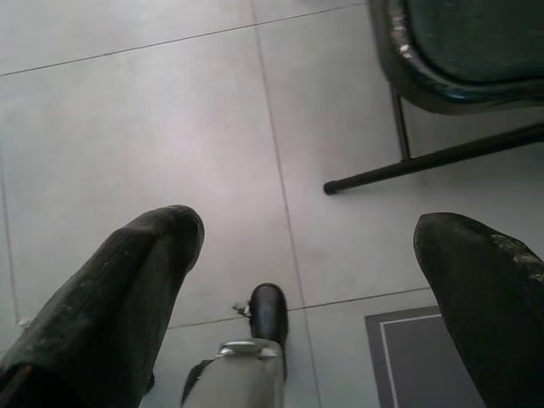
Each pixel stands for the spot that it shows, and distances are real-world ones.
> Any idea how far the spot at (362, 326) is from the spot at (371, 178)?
Best guess: 28.4 centimeters.
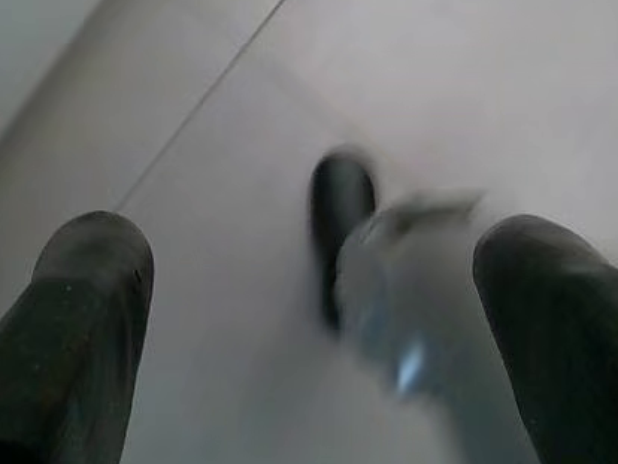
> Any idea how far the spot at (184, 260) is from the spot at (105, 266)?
Best guess: 54.9 centimeters.
